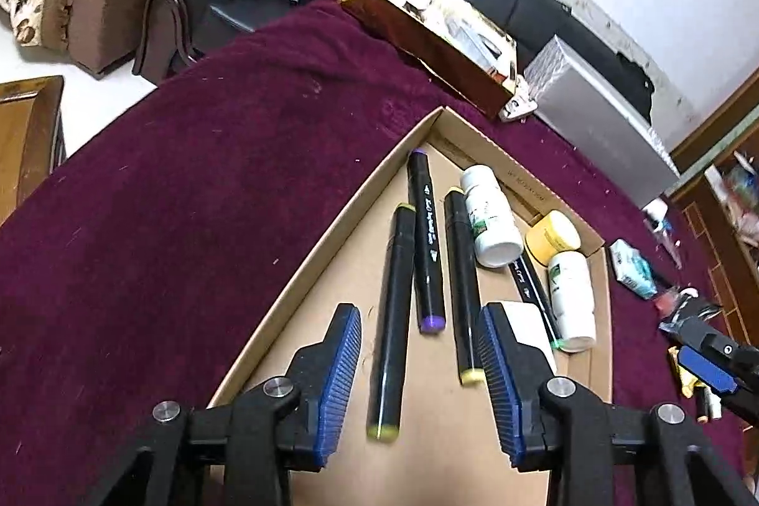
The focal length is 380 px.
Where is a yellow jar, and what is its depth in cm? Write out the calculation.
Location: (552, 236)
Endpoints: (541, 218), (558, 252)
Size in pixels = sqrt((558 - 541)^2 + (252 - 218)^2) = 38 px
True size ≈ 3.2 cm
Depth = focal length * true size / size in pixels = 380 * 3.2 / 38 = 32.0 cm
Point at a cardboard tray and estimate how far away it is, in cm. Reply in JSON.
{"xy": [315, 259], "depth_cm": 16.5}
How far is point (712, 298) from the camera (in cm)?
60.8
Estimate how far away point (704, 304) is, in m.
0.404
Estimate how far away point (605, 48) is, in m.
1.440
